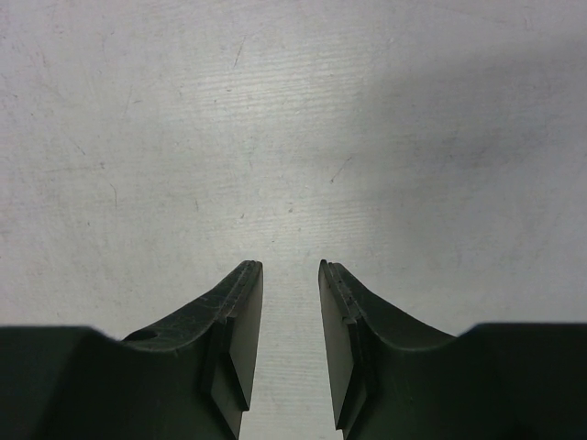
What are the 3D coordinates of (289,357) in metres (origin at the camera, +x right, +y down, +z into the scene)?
(-0.002, 0.116, 0.299)

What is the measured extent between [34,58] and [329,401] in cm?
35.2

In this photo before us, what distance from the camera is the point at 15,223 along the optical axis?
0.308 m

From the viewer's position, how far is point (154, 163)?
265mm

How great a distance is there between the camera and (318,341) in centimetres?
28.9

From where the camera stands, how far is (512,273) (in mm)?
242

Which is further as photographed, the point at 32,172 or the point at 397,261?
the point at 32,172

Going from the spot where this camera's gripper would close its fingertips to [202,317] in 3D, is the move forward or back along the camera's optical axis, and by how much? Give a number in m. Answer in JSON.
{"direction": "back", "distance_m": 0.064}

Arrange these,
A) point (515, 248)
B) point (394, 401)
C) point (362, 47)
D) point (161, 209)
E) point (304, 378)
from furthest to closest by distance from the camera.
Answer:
point (304, 378)
point (161, 209)
point (515, 248)
point (362, 47)
point (394, 401)

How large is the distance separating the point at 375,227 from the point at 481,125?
3.58 inches

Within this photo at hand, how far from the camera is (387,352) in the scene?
2.15 inches

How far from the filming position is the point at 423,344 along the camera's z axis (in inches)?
2.53

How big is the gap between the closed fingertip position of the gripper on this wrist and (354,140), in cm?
11.8

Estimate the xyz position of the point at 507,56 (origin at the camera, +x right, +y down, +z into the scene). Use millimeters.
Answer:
(123, -92, 203)

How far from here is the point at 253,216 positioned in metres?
0.264

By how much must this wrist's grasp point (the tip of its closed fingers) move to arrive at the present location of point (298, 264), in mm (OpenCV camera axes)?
(8, 15, 121)

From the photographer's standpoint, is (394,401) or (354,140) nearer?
(394,401)

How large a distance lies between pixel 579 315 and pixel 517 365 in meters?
0.282

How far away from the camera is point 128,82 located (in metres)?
0.249

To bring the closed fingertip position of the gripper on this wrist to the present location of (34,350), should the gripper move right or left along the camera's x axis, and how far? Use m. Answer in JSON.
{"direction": "left", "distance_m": 0.020}

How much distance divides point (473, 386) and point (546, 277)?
0.256 meters

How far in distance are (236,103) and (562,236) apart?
228mm

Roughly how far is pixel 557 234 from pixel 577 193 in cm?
2.7

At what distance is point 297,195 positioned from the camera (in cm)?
25.3

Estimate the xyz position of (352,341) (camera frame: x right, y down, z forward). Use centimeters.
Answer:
(1.4, 2.8, 8.1)

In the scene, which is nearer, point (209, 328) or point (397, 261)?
point (209, 328)

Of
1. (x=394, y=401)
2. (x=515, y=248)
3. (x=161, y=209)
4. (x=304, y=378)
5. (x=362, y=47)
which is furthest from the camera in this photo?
(x=304, y=378)
